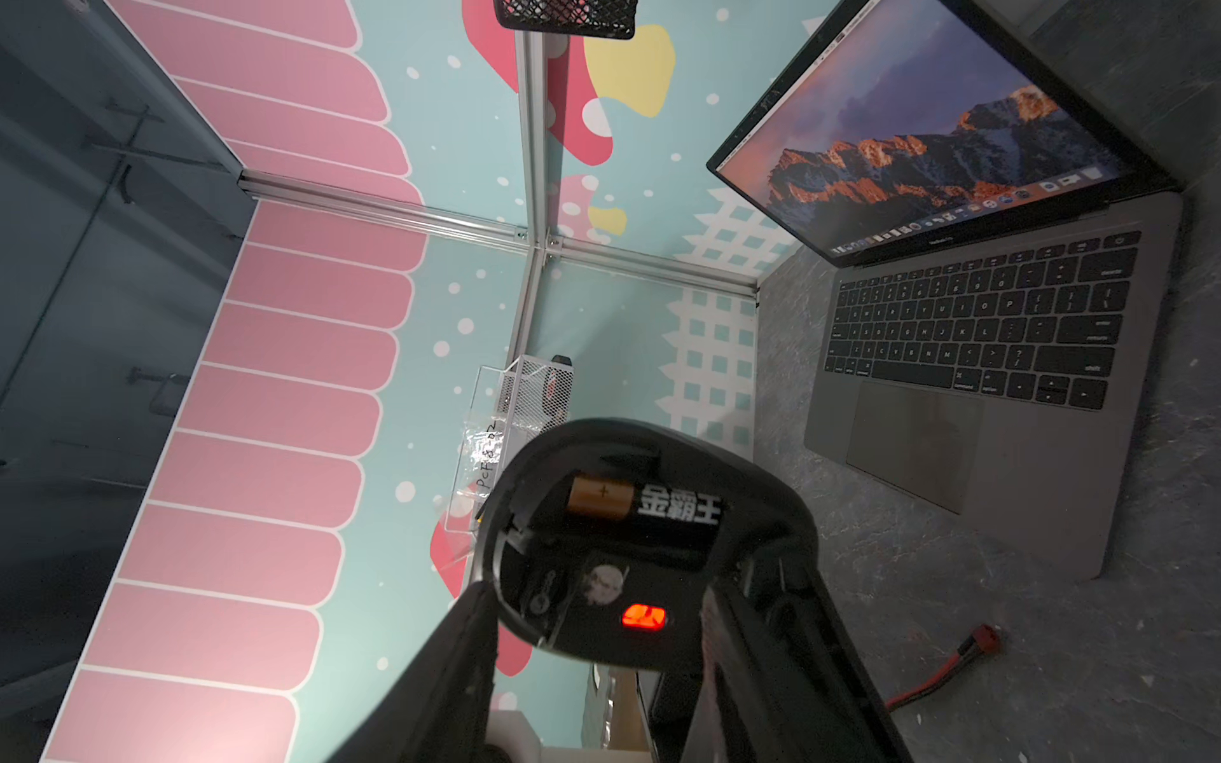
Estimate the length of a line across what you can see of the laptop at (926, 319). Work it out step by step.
Physical size ≈ 33.9 cm
Edge pixels: (854, 469), (1049, 69)
Size in the image = √((1049 − 854)² + (469 − 69)²) = 445 px
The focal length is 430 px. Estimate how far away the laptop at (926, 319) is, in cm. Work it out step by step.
Depth = focal length × physical size / size in the image = 430 × 33.9 / 445 = 32.8 cm
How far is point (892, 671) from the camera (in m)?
0.38
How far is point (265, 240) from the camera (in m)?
0.77
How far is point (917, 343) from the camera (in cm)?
40.5
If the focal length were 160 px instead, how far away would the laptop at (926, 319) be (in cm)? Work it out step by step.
Depth = focal length × physical size / size in the image = 160 × 33.9 / 445 = 12.2 cm
